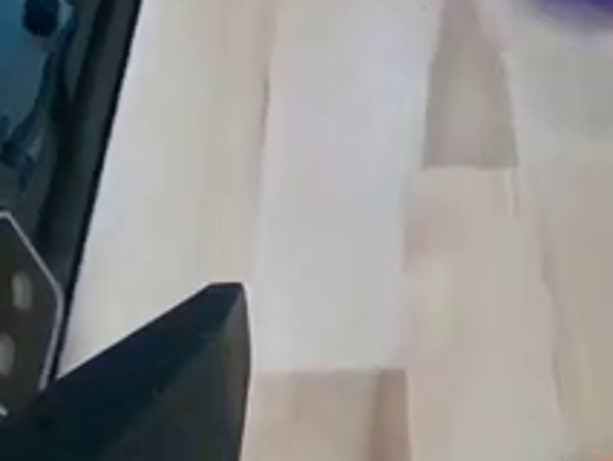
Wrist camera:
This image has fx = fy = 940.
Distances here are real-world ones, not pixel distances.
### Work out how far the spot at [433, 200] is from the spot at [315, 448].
0.09 m

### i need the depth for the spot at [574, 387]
0.25 m

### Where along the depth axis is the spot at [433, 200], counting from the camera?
0.29 m

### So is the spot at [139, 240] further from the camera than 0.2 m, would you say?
yes

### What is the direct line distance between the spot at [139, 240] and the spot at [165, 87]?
0.07 m

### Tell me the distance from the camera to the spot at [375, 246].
0.28 m

